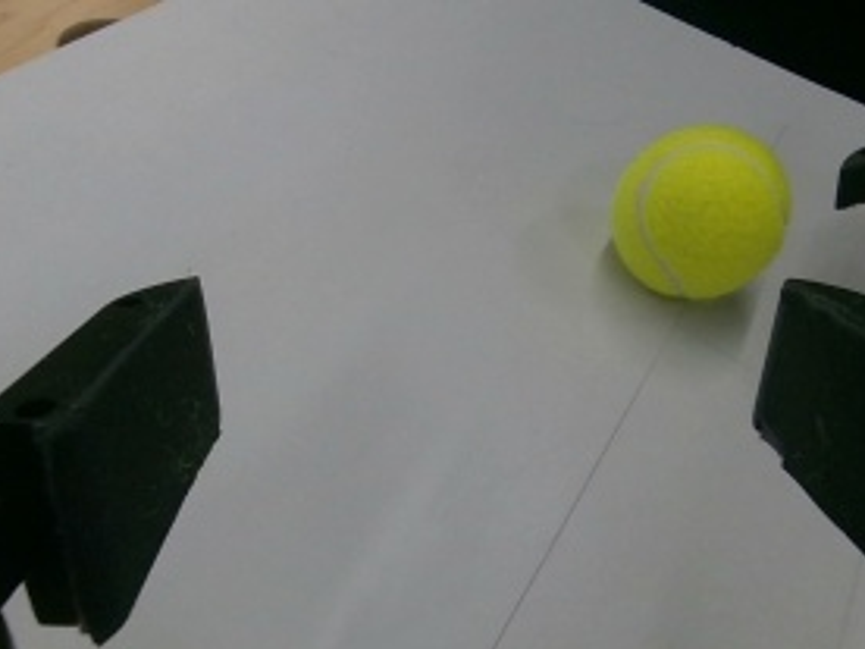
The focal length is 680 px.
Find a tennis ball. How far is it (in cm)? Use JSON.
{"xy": [700, 205], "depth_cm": 23.9}
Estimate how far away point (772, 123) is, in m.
0.389
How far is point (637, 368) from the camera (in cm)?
26.1
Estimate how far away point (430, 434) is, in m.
0.228
